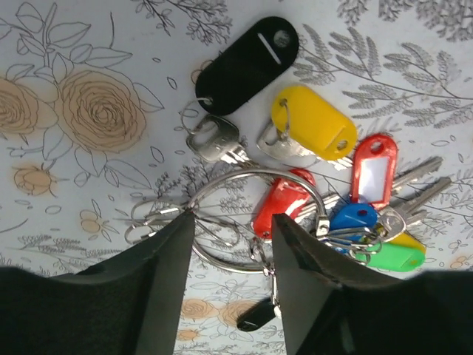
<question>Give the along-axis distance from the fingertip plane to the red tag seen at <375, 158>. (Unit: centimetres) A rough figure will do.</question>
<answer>Around 2 cm</answer>
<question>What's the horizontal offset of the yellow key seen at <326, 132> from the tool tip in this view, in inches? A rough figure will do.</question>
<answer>2 in right</answer>
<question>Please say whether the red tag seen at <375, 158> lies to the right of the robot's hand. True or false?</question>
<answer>True</answer>
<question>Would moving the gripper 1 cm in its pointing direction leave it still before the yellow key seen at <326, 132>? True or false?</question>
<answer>True</answer>
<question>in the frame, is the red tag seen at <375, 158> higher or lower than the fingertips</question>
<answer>Higher</answer>
